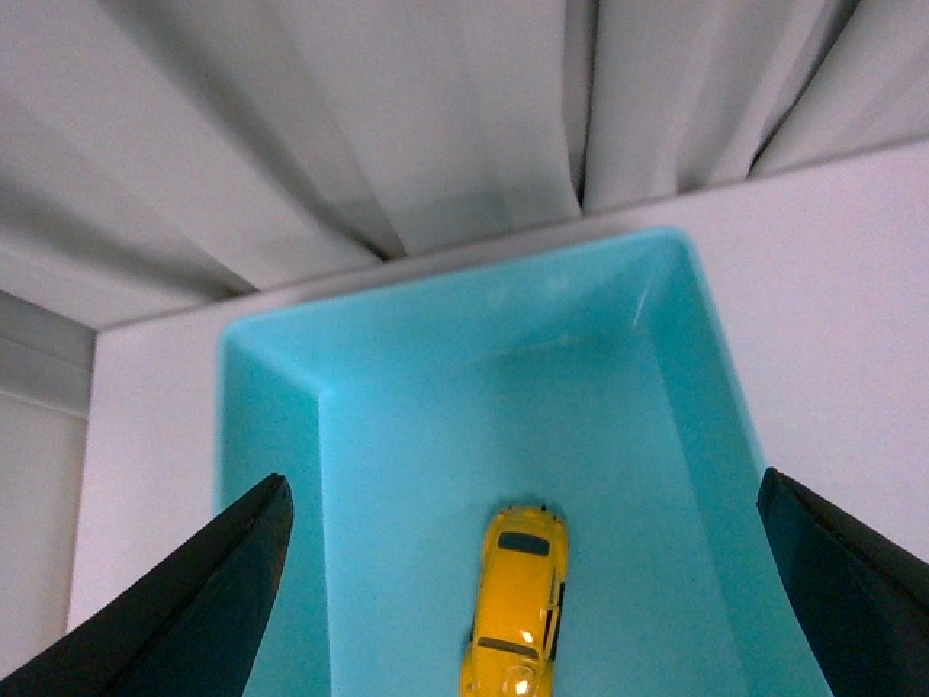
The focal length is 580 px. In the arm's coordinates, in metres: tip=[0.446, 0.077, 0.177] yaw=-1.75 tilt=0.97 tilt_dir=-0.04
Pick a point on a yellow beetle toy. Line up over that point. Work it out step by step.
Yellow beetle toy: at (521, 598)
Where the gripper would land: (558, 574)
Gap right in the picture ≈ -0.019 m
Gap up in the picture ≈ -0.013 m
Picture right, in the arm's axes = (cos(yaw), sin(yaw)) = (cos(-1.75), sin(-1.75)) = (-0.178, -0.984)
Picture up, in the arm's axes = (-sin(yaw), cos(yaw)) = (0.984, -0.178)
Move = gap right × picture right + gap up × picture up = -0.019 × (-0.178, -0.984) + (-0.013) × (0.984, -0.178) = (-0.009, 0.021) m
New position = tip + move = (0.446, 0.077) + (-0.009, 0.021) = (0.437, 0.098) m
Distance to move = √((-0.009)² + 0.021²) = 0.023 m
Lined up already (within 0.02 m)? 0.023 ≥ 0.02, so no
